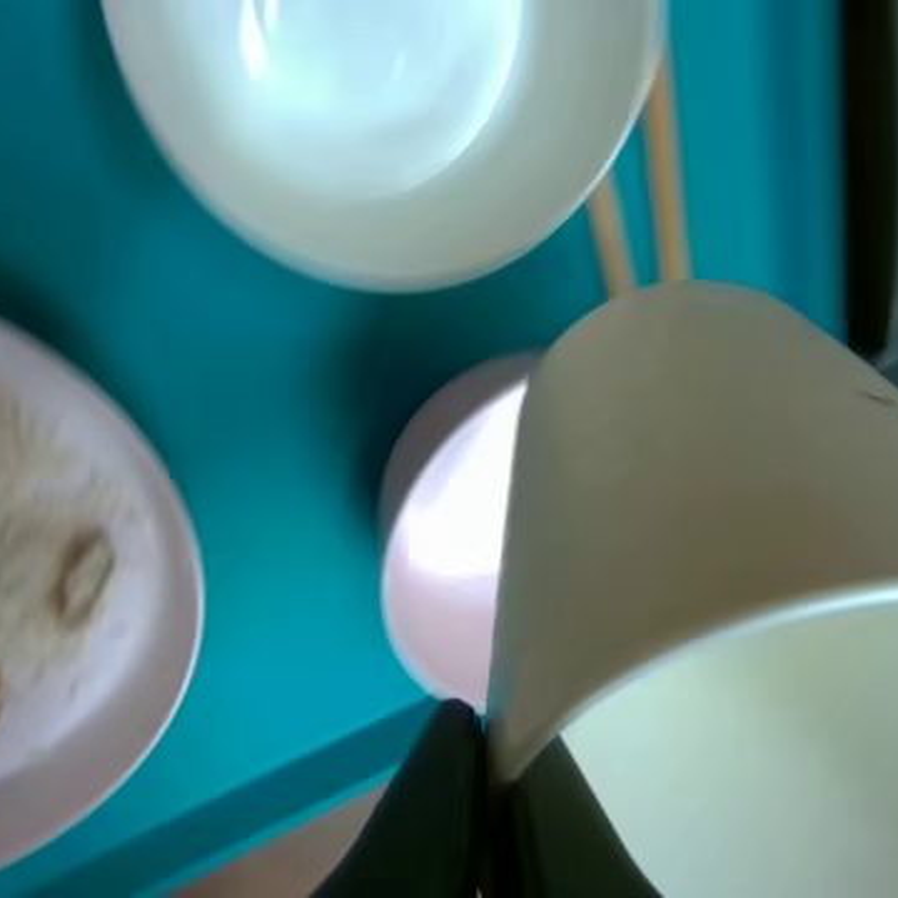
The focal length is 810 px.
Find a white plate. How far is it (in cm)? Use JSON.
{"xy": [392, 133], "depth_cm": 21.3}
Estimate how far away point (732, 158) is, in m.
0.261
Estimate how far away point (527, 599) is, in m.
0.091
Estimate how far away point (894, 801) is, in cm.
11.9
